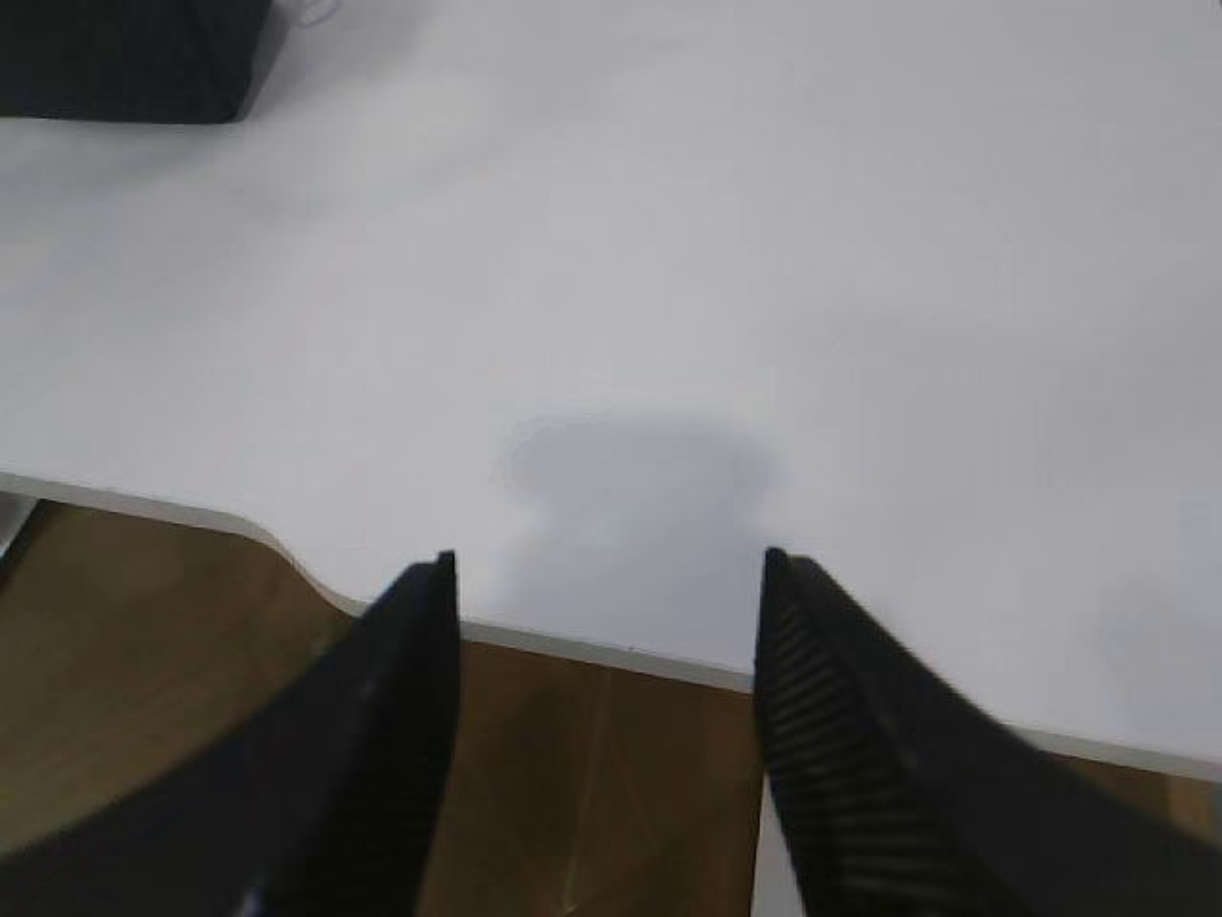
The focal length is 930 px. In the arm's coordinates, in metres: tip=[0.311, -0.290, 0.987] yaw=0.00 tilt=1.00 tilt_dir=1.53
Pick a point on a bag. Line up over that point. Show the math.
Bag: at (125, 58)
Spot straight below the gripper: (556, 858)
Gap right in the image ~ -0.209 m
Gap up in the image ~ 0.351 m
Image right, in the arm's axes = (cos(yaw), sin(yaw)) = (cos(0.00), sin(0.00)) = (1.000, 0.000)
Image up, in the arm's axes = (-sin(yaw), cos(yaw)) = (0.000, 1.000)
Move = gap right * image right + gap up * image up = -0.209 * (1.000, 0.000) + 0.351 * (0.000, 1.000) = (-0.209, 0.351) m
New position = tip + move = (0.311, -0.290) + (-0.209, 0.351) = (0.102, 0.061) m
Length of the move = sqrt((-0.209)**2 + 0.351**2) = 0.409 m
Lined up to begin with (within 0.02 m)? 0.409 >= 0.02, so no
